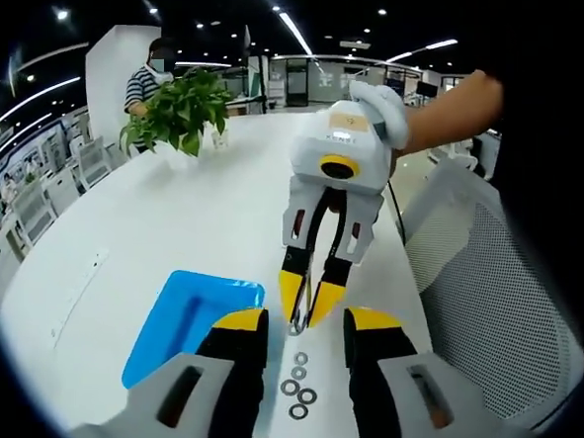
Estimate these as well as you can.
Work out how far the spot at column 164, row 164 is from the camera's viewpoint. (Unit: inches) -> 28.1 in
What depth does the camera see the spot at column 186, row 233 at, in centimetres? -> 36.7 cm
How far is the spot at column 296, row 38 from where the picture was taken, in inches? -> 150.3 in
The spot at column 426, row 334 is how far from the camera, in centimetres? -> 19.1 cm
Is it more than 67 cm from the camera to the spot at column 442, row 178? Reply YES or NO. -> NO
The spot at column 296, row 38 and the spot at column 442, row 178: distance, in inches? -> 225.0 in
